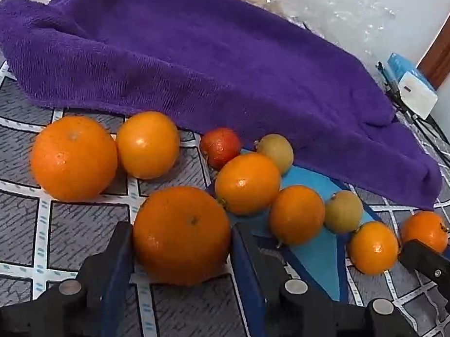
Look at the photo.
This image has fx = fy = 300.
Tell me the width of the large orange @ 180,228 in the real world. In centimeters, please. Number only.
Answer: 3.7
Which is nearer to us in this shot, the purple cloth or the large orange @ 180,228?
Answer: large orange
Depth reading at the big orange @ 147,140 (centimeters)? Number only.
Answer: 13.6
